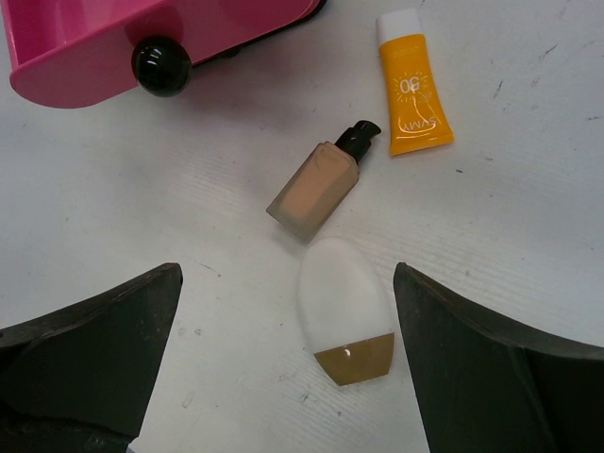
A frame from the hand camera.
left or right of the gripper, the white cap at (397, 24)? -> right
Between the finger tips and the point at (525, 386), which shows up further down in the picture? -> the point at (525, 386)
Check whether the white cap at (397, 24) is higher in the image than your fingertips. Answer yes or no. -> yes
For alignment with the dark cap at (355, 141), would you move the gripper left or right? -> right
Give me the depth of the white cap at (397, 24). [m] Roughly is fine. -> 0.29
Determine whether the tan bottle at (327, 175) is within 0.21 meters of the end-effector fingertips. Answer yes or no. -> yes
